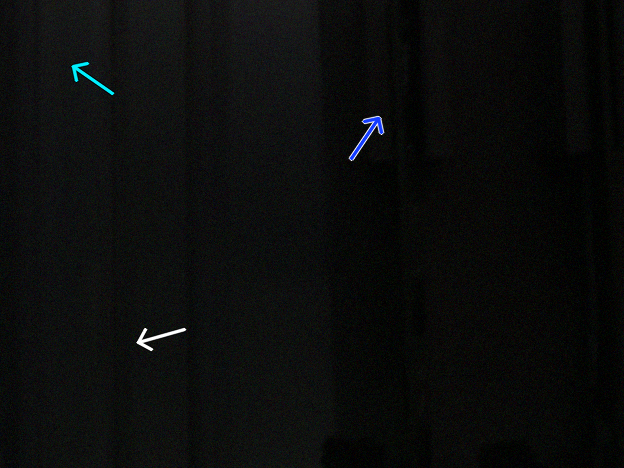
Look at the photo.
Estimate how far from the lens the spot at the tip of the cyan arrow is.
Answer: 0.201 m
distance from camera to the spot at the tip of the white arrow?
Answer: 0.205 m
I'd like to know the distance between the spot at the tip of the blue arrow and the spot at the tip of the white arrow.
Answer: 0.071 m
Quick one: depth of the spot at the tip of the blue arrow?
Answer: 0.176 m
